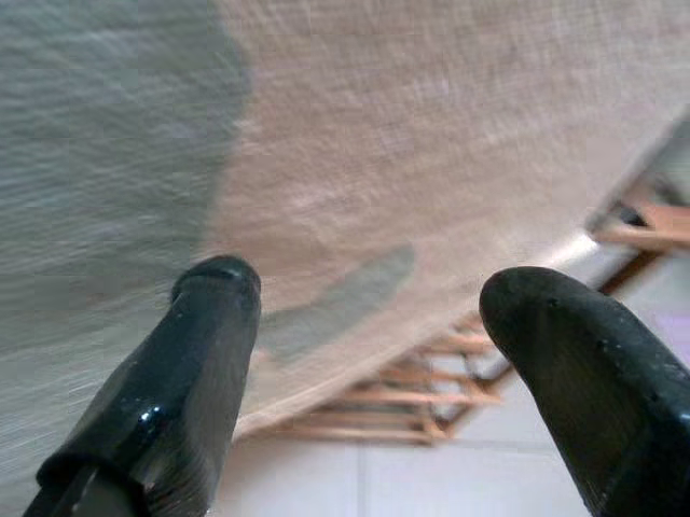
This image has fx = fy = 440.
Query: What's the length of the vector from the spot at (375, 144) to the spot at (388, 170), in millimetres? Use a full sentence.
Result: Going straight from the spot at (375, 144) to the spot at (388, 170) covers 10 millimetres.
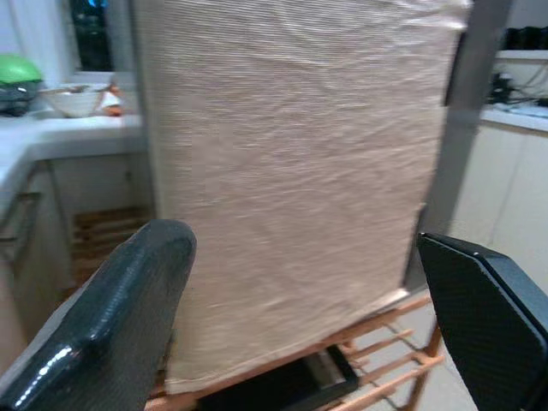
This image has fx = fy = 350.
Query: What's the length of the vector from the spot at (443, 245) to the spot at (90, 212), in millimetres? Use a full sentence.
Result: Going straight from the spot at (443, 245) to the spot at (90, 212) covers 853 millimetres.
